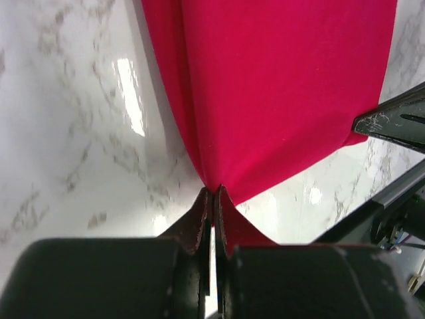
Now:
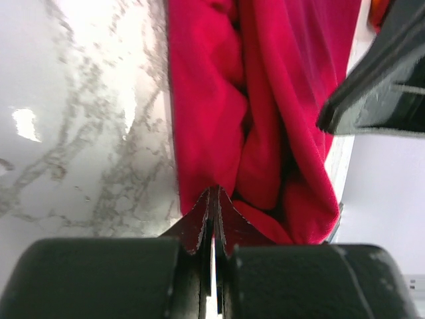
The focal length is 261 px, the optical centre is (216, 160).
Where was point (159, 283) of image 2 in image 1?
on the gripper
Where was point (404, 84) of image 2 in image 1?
out of view
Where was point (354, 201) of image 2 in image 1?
out of view
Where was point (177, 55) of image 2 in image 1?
out of view
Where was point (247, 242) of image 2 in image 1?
on the gripper
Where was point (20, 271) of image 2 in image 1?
on the gripper
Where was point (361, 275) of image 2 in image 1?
on the gripper
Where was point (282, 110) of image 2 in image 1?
out of view
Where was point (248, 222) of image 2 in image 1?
on the gripper
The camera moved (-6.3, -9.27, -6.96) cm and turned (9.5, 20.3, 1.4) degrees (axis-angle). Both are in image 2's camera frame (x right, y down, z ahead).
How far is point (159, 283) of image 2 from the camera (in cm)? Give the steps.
In image 1: it moves with the camera, so can't triangulate
Depth ≈ 3.0 cm
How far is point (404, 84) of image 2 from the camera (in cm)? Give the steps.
In image 1: out of view, so can't triangulate
Depth ≈ 12.4 cm
